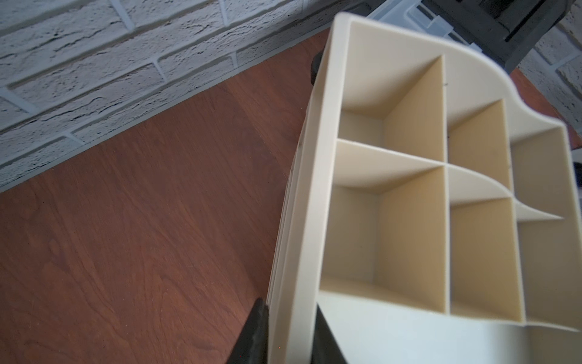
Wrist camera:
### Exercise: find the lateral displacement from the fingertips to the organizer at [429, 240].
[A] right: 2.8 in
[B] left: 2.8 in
A

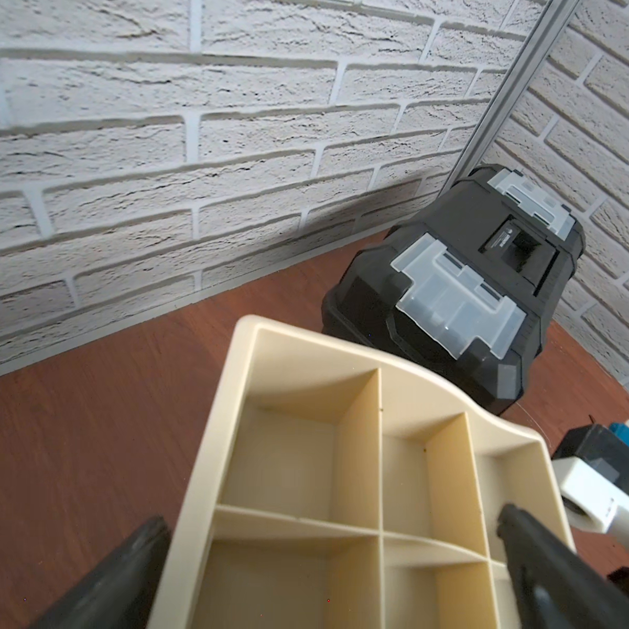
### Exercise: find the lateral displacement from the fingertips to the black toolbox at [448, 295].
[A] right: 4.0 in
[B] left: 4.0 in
A

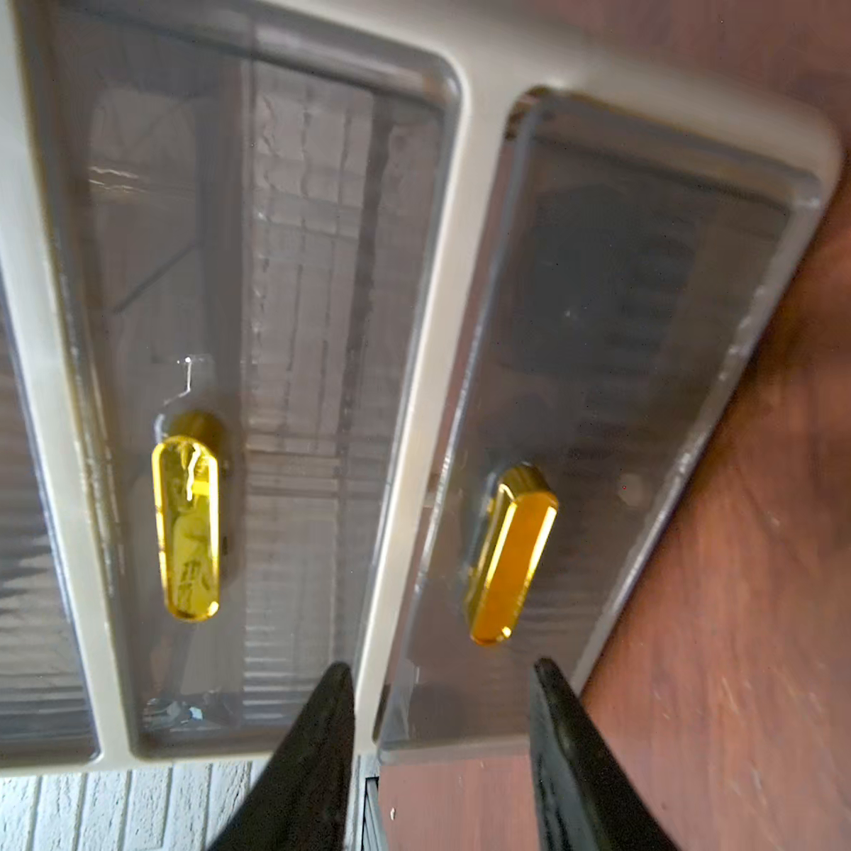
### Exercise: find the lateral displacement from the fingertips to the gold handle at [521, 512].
right: 0.7 in

